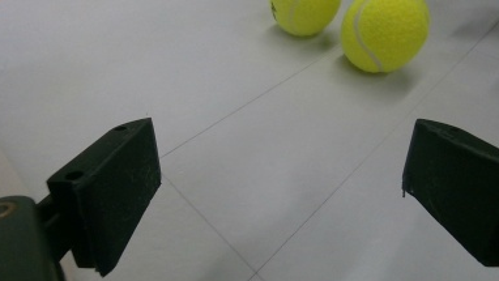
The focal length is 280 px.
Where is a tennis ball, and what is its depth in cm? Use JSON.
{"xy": [386, 24], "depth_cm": 20.2}
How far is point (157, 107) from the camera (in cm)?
20.2
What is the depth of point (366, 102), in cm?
22.1
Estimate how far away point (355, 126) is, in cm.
20.4
